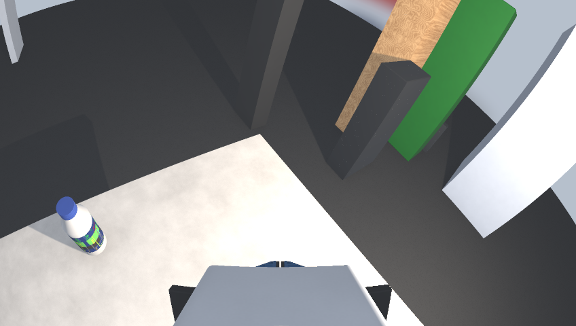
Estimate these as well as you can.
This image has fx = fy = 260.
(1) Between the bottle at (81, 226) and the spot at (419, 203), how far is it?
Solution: about 1.72 meters
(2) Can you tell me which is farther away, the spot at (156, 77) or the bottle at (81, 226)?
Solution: the spot at (156, 77)
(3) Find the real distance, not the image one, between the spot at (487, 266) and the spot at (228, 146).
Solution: about 1.85 meters
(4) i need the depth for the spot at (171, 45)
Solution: about 1.99 meters
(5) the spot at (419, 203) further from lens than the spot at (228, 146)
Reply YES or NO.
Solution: YES
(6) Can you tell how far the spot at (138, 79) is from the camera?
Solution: about 1.59 meters
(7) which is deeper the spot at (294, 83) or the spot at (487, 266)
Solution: the spot at (294, 83)
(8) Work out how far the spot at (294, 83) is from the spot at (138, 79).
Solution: about 1.20 meters
